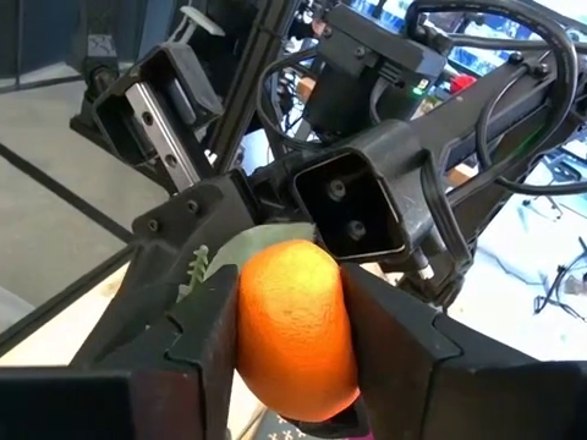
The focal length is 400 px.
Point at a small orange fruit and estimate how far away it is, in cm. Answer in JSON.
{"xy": [290, 324], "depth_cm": 8.7}
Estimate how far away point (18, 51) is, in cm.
223.7
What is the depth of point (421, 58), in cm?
18.9
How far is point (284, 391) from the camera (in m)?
0.088
